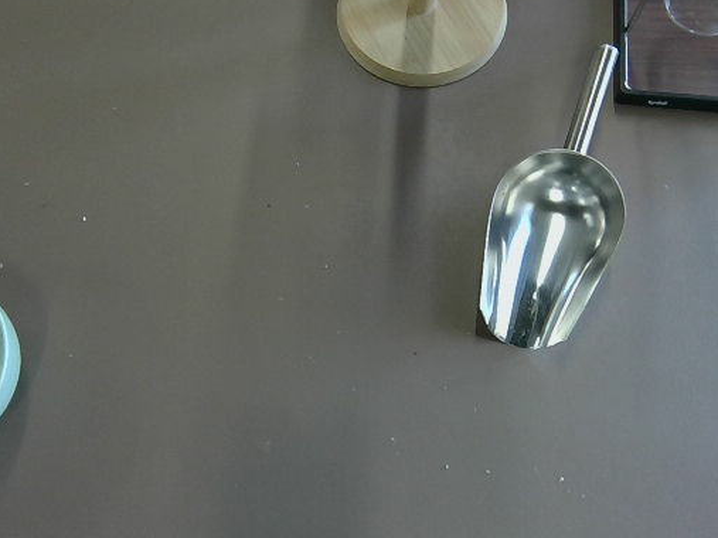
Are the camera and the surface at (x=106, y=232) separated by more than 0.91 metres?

no

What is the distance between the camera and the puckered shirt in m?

no puckered shirt visible

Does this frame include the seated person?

no

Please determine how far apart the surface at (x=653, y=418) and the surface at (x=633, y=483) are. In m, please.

approx. 0.049 metres

